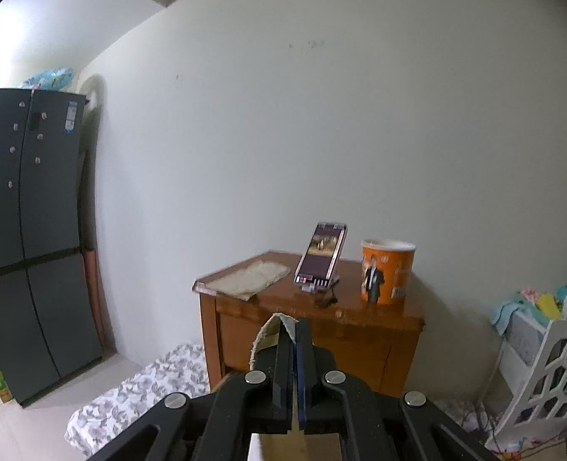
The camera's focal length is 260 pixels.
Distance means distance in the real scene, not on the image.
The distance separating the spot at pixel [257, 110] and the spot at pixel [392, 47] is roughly 22in.
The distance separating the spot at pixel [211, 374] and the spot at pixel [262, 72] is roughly 41in.
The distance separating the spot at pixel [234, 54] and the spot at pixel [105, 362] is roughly 77in.
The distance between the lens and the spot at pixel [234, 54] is 35in.
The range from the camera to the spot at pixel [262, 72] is 34in.
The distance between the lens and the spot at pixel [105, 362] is 50in.
